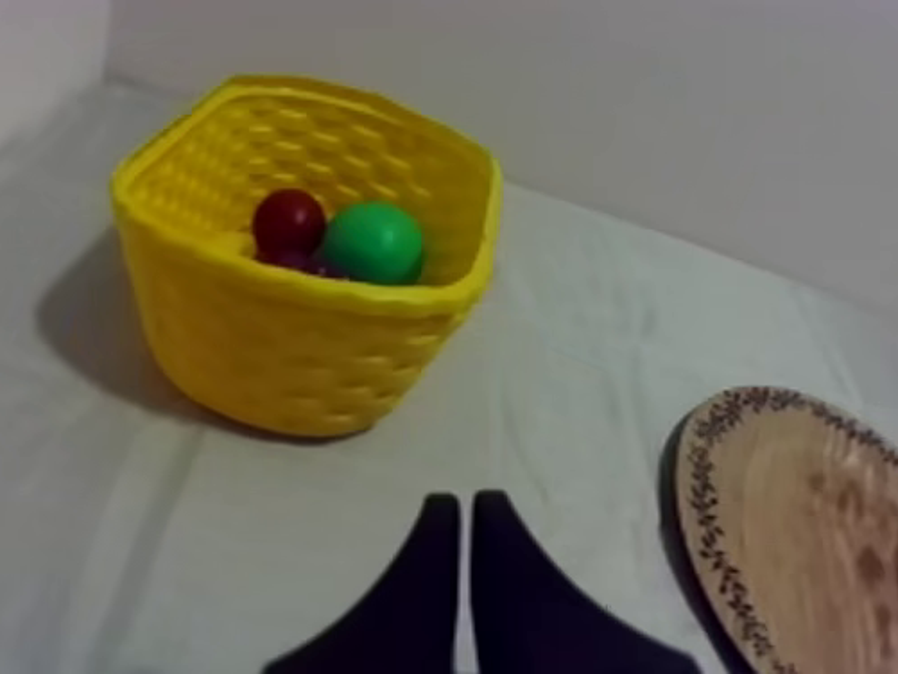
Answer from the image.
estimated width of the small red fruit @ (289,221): 4.6 cm
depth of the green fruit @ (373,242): 41.2 cm
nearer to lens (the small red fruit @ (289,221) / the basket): the basket
